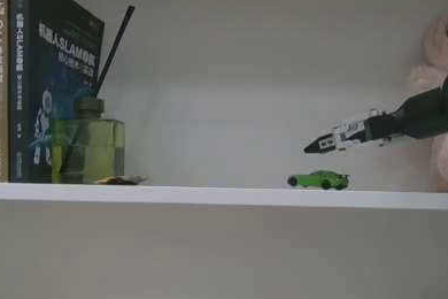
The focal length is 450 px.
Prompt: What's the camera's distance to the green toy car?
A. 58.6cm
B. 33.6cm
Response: A.

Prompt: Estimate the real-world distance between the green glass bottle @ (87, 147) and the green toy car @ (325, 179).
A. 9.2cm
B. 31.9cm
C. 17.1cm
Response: B.

